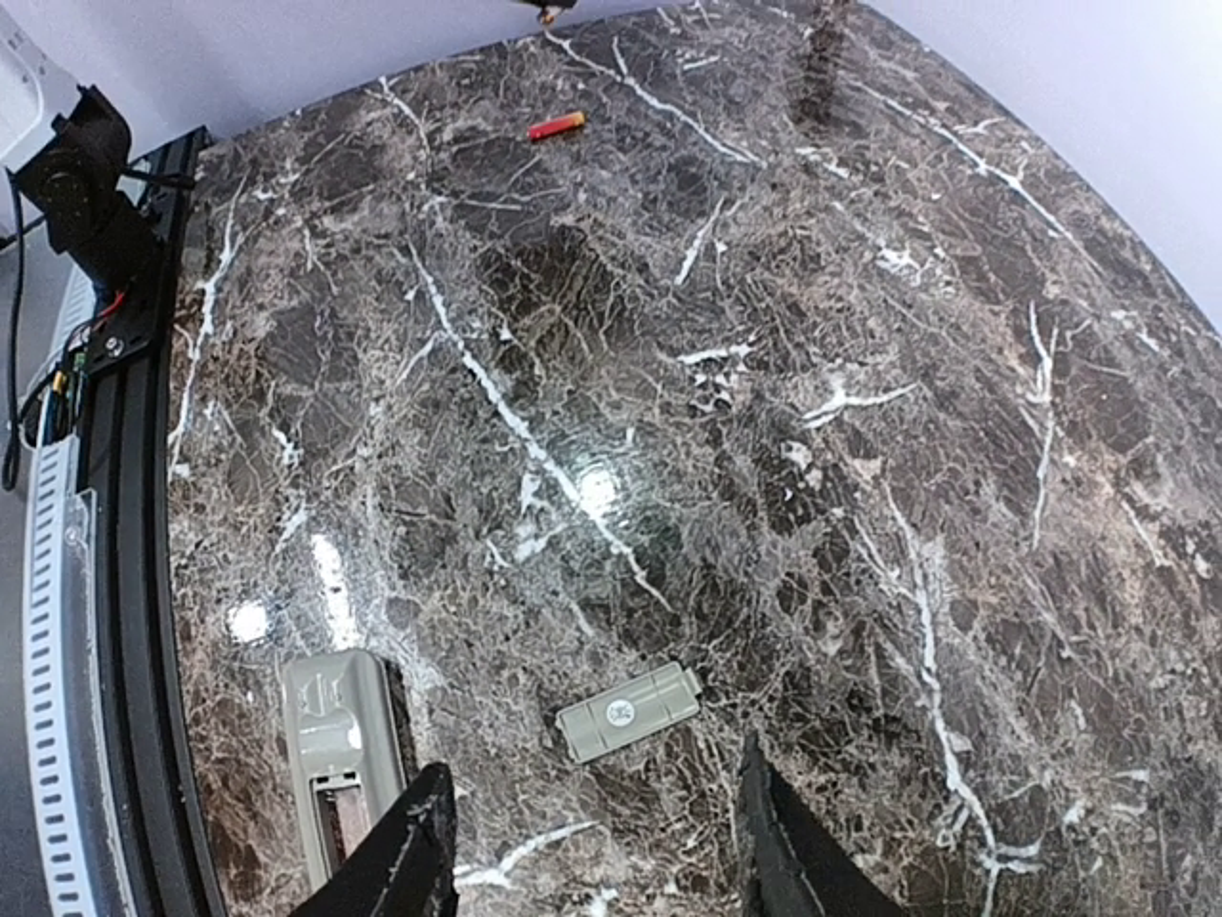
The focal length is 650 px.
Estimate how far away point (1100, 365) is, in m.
0.32
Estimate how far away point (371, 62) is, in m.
0.54
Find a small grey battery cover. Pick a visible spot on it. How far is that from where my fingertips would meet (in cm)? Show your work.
Where the fingertips would meet: at (595, 791), depth ~ 9.4 cm
Small grey battery cover: at (652, 702), depth ~ 25.6 cm
Ahead = object depth - fingertip depth = 25.6 - 9.4 = 16.2 cm
Right of the fingertips ~ 2.4 cm
Down from the fingertips ~ 4.7 cm
Total distance = sqrt(ahead**2 + right**2 + down**2) = sqrt(16.2**2 + 2.4**2 + 4.7**2) = 17.0 cm
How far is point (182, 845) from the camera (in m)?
0.23
